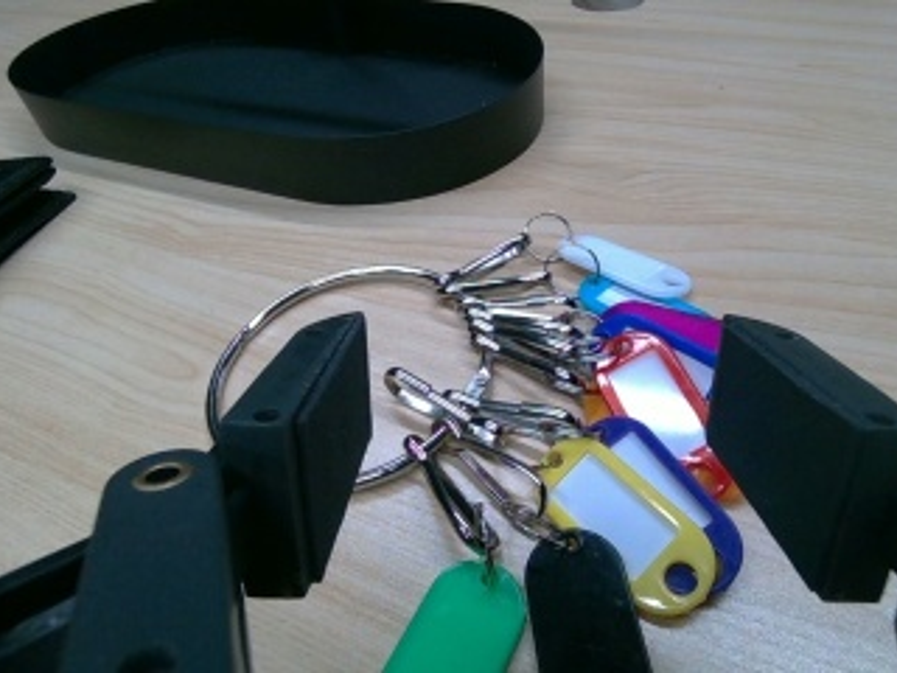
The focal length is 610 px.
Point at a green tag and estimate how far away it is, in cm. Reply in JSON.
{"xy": [463, 632], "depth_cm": 12.3}
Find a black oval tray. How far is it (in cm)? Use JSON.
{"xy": [360, 105], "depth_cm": 31.6}
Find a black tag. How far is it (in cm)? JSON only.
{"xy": [587, 632], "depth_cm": 12.1}
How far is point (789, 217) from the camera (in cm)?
22.5
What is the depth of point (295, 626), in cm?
13.1
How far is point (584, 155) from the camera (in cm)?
26.7
